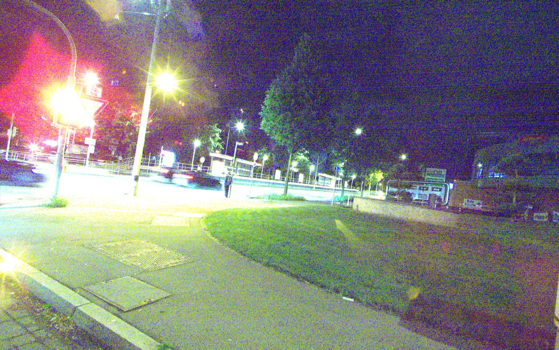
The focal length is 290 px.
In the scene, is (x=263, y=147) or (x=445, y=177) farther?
(x=263, y=147)

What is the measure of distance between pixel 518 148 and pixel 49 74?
70845 millimetres

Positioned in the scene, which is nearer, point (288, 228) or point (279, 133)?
point (288, 228)

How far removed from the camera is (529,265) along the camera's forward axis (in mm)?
5123

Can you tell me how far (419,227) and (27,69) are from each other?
55420 mm

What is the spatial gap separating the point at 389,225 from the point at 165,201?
31.0ft

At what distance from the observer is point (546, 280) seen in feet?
15.1

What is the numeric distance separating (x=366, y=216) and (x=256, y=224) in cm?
283

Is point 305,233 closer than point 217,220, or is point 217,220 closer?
point 305,233

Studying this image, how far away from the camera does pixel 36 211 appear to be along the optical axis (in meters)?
7.44

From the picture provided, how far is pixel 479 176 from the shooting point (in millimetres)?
52037

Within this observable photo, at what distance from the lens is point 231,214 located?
9607mm

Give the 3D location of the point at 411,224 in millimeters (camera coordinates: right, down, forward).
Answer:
(3077, 942, 6781)

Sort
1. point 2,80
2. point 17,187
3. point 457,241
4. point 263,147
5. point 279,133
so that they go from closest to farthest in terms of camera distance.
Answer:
point 457,241, point 17,187, point 279,133, point 2,80, point 263,147

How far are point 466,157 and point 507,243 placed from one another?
60006 mm

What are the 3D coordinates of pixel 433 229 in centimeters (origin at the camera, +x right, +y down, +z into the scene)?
(346, 101, 652)

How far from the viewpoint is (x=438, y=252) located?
17.7ft

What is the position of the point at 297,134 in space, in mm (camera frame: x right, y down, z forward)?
(1310, -3714, 23003)

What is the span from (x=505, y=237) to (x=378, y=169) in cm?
3575

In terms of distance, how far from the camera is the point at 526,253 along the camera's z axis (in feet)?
18.7

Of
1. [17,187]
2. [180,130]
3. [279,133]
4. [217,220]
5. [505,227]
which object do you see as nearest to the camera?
[217,220]

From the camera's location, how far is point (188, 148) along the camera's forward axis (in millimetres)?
59211

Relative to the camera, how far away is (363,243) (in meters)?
5.80
